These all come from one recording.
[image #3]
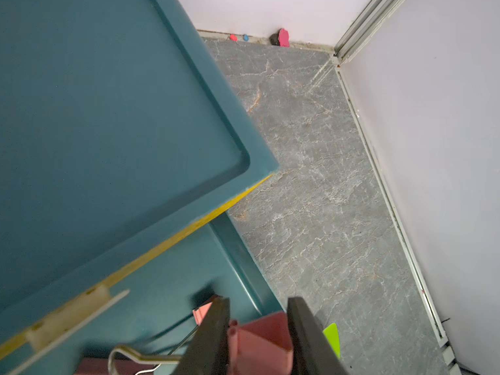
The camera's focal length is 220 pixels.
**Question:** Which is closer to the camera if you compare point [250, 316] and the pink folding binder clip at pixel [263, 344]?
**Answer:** the pink folding binder clip at pixel [263, 344]

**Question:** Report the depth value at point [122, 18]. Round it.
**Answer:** 9 centimeters

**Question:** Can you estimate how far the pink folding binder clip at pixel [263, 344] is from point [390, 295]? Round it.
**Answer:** 42 centimeters

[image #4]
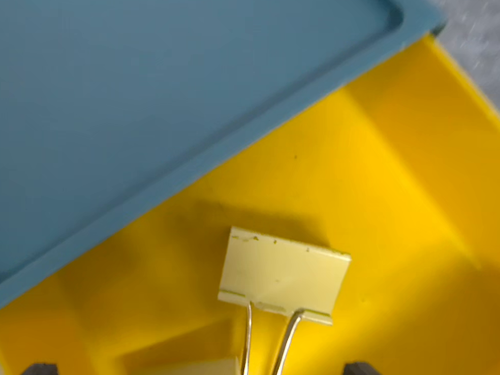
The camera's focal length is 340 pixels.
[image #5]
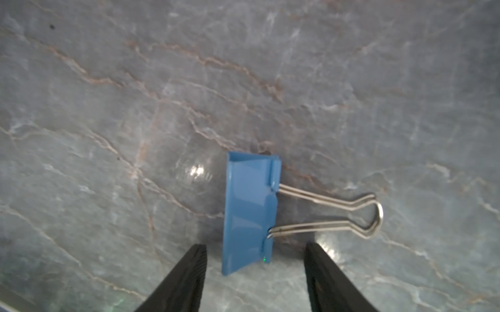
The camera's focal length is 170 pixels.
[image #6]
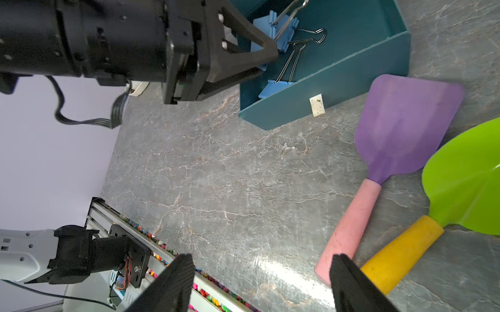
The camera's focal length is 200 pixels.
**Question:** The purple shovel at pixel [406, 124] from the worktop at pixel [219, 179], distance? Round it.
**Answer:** 26 centimeters

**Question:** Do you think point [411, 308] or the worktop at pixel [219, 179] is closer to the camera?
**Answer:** point [411, 308]

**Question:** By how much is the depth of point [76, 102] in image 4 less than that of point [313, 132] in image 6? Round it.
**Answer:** 14 centimeters

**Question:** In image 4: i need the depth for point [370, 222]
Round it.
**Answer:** 18 centimeters

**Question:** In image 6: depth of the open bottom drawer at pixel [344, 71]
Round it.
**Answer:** 19 centimeters

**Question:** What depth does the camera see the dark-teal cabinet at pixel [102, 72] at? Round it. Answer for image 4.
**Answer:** 12 centimeters

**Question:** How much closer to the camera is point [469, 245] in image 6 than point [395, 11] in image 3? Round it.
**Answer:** 28 centimeters

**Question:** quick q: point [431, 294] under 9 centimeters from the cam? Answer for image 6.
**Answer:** no

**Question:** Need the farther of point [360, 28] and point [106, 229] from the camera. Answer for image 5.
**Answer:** point [106, 229]

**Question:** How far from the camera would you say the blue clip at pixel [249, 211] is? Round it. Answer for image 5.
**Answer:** 8 centimeters

